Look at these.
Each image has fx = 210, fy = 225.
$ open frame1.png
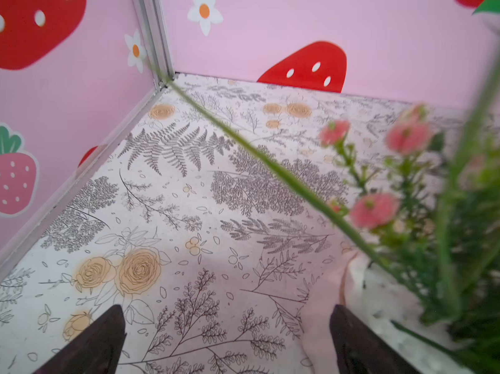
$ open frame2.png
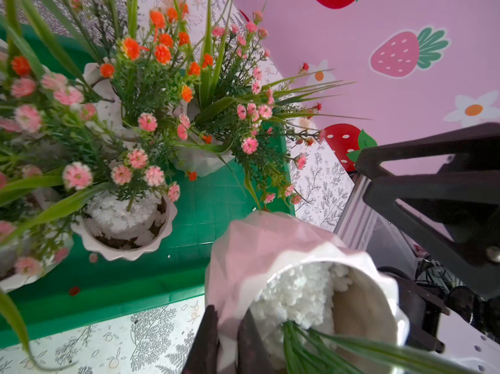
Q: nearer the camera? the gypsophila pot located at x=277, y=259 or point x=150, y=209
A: the gypsophila pot located at x=277, y=259
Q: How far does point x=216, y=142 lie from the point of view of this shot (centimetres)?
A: 20.4 cm
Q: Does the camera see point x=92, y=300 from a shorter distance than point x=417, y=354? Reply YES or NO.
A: NO
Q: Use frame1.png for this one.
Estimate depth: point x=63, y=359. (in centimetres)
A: 5.8 cm
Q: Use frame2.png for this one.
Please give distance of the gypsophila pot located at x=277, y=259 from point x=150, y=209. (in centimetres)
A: 17.2 cm
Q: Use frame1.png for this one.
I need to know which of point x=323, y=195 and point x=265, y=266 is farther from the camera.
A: point x=323, y=195
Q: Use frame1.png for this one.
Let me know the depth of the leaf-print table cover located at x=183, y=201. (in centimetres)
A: 22.0 cm
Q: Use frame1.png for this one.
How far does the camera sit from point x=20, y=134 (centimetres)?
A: 21.2 cm
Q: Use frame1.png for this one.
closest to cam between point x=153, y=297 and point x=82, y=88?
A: point x=153, y=297
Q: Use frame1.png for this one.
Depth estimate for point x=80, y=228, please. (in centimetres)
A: 19.8 cm
